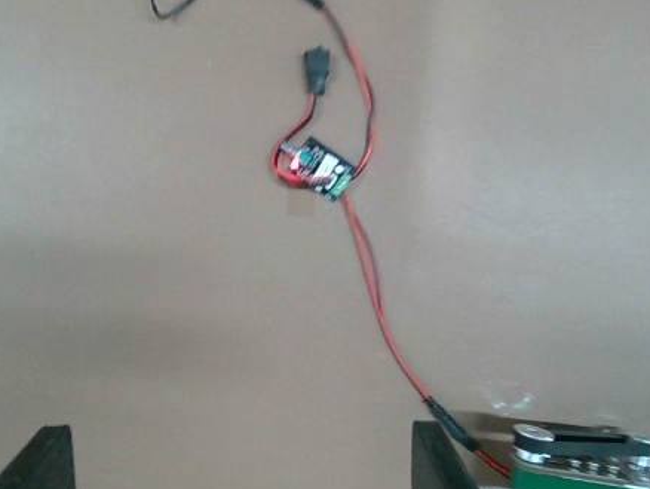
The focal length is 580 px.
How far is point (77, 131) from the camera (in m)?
0.492
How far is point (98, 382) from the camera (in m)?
0.495
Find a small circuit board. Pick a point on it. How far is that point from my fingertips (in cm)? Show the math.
Where the fingertips would meet: at (246, 436), depth ≈ 16.4 cm
Small circuit board: at (328, 174), depth ≈ 47.9 cm
Forward = object depth - fingertip depth = 47.9 - 16.4 = 31.5 cm
Right of the fingertips ≈ 4.9 cm
Down from the fingertips ≈ -9.9 cm
Total distance = sqrt(forward^2 + right^2 + down^2) = sqrt(31.5^2 + 4.9^2 + (-9.9)^2) = 33.4 cm
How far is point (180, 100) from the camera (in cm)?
49.1
